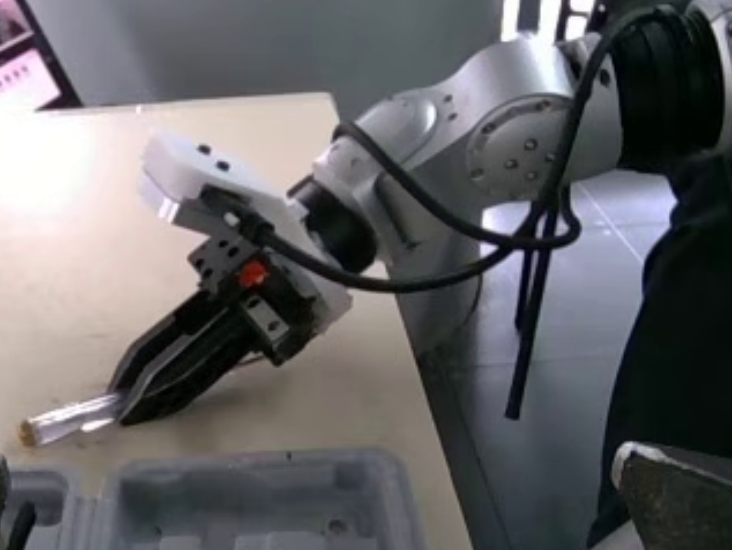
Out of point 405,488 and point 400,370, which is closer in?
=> Point 405,488 is closer to the camera.
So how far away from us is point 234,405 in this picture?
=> The depth is 404 millimetres.
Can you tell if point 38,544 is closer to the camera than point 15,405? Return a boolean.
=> true
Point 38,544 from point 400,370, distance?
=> Around 187 millimetres, point to point.
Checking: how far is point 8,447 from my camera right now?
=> I'd estimate 366 millimetres.
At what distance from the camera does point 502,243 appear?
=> Roughly 403 millimetres.
